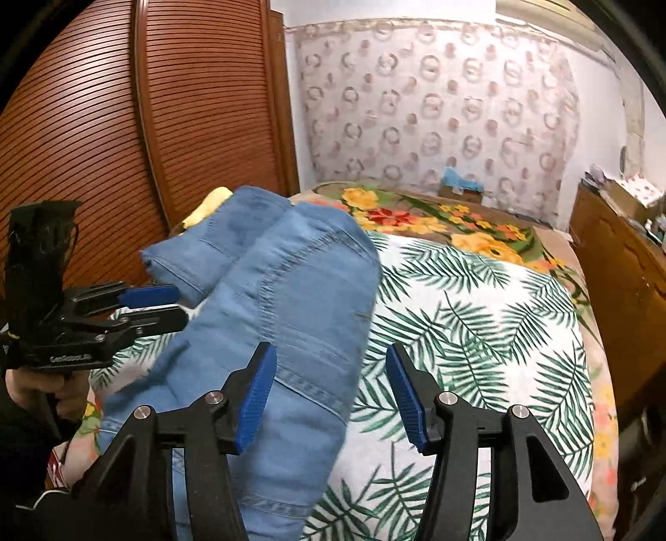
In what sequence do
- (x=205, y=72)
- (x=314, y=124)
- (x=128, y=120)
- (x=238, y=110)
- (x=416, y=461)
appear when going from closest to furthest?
1. (x=416, y=461)
2. (x=128, y=120)
3. (x=205, y=72)
4. (x=238, y=110)
5. (x=314, y=124)

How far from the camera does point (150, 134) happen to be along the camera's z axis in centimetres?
65.4

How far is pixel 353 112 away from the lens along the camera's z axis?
171.6 centimetres

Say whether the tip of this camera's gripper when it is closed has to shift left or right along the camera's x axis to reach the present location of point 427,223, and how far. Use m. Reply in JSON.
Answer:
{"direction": "right", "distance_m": 0.459}

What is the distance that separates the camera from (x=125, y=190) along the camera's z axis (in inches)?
25.44

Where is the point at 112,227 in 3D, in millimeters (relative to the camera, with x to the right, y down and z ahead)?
(-654, -155, 635)

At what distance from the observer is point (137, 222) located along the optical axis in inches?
28.33

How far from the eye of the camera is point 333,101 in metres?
1.737

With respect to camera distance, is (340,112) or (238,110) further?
(340,112)

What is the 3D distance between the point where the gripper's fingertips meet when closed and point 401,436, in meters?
0.200

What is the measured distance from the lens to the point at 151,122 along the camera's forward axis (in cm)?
63.8

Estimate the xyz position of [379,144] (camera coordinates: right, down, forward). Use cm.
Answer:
(42.4, -97.6, 175.3)

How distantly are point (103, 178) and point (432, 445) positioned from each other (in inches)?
36.09

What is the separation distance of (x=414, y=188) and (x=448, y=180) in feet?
0.864

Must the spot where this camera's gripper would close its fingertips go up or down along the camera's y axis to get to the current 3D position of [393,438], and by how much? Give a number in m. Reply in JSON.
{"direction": "down", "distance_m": 0.139}

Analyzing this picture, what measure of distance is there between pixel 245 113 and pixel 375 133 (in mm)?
1079

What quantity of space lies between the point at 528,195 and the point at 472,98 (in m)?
0.758

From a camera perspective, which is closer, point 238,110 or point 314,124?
point 238,110

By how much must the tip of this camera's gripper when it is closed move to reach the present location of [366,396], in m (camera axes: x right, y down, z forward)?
(0.052, 0.105, 0.163)

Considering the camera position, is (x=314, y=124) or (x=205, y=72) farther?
(x=314, y=124)

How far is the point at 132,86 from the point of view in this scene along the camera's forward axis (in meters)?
0.518

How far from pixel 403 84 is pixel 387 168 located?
66.2 cm

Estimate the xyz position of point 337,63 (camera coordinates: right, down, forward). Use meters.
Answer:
(0.125, -1.629, 1.548)

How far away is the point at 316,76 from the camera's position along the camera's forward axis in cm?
167.1

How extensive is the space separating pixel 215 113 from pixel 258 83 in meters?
0.319

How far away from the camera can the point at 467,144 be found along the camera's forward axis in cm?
144.3

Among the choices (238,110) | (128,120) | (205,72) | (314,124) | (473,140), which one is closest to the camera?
(128,120)
